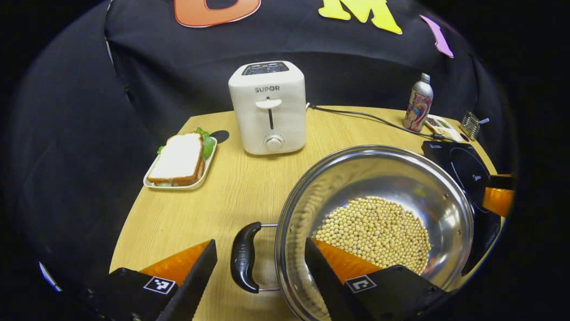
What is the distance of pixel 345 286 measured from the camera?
0.067 metres

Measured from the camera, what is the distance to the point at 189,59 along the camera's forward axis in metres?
0.401

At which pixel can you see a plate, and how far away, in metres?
[190, 187], 0.252 metres

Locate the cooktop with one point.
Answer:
(461, 165)

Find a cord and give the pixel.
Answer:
(362, 113)

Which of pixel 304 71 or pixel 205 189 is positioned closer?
pixel 205 189

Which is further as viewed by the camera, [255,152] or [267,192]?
[255,152]

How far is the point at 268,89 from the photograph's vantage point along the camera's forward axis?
22.9 centimetres

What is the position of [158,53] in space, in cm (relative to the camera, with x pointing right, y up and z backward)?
(-38.6, 41.1, -34.6)

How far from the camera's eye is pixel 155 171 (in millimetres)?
250

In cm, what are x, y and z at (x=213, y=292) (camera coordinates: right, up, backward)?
(-7.8, -17.8, -13.7)

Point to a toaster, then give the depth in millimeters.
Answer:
(269, 107), 240 millimeters

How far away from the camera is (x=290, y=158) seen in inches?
12.72

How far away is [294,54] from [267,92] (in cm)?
34.8

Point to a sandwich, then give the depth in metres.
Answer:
(178, 160), 0.270 metres

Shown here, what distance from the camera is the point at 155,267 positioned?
7.0cm

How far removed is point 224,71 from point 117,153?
18.43 inches

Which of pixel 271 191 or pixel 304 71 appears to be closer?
pixel 271 191

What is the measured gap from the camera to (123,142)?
39.2cm

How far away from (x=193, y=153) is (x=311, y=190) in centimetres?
21.9

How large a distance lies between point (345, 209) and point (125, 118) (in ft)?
2.246

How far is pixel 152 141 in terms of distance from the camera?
51.2 centimetres

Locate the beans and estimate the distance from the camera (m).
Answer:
(379, 228), 0.205 m
